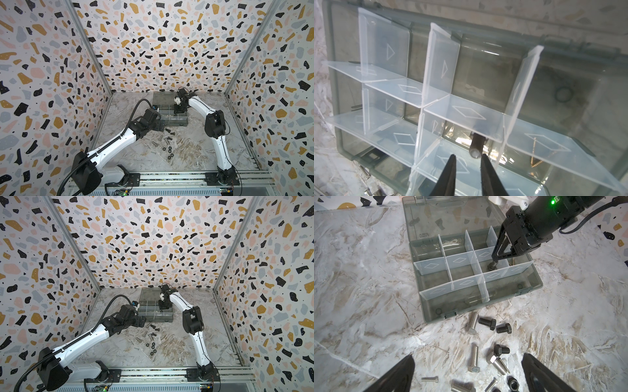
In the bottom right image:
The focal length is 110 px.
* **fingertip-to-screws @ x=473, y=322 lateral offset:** right: 1.4 cm
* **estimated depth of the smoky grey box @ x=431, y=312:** 27.6 cm
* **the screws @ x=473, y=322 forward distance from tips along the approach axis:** 15.6 cm
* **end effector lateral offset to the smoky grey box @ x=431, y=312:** left: 9.1 cm
